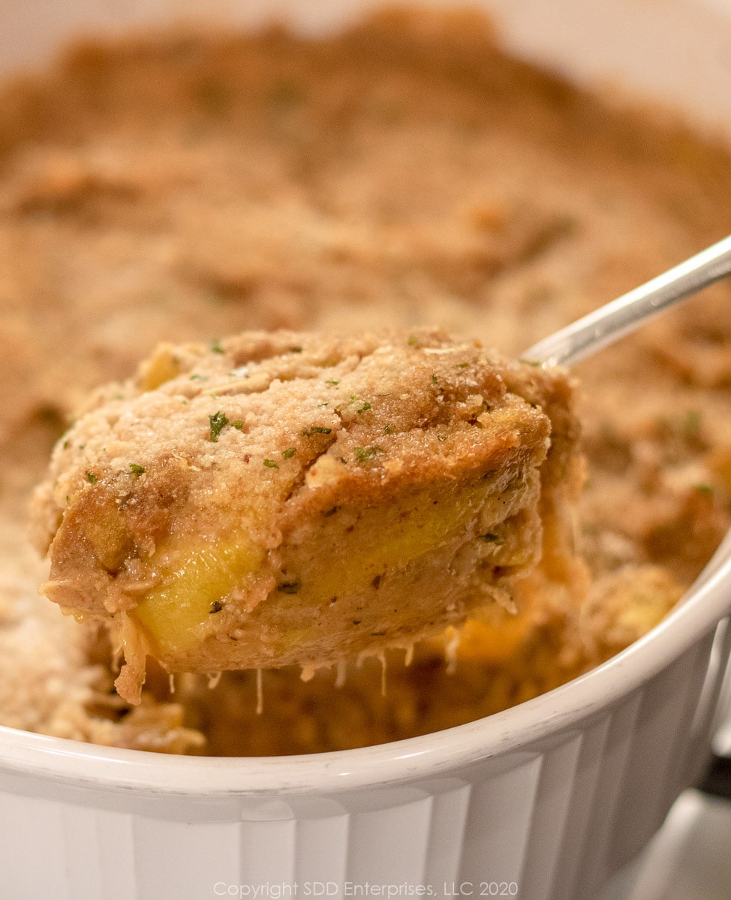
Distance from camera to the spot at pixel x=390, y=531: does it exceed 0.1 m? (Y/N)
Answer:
Y.
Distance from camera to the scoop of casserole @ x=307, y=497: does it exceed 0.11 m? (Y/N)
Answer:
Y.
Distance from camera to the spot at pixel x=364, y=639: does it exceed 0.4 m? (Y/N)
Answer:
N.
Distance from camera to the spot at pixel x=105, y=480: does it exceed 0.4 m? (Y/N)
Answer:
N.
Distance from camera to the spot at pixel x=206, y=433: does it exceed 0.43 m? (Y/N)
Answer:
N.
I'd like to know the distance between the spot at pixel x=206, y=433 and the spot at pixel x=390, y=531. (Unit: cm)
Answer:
4 cm.
